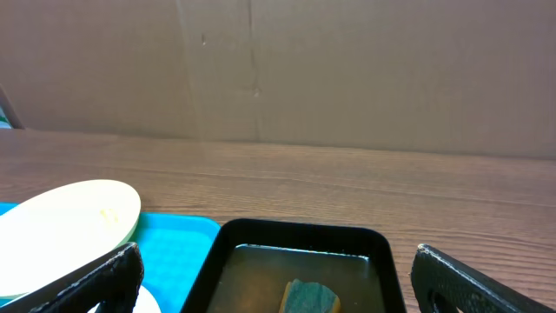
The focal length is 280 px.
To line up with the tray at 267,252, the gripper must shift left.
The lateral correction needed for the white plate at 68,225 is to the left.
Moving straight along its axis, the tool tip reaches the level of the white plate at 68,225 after 23 cm.
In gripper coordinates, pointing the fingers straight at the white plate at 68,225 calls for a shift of 28 cm left and 17 cm down.
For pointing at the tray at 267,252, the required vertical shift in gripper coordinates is down.
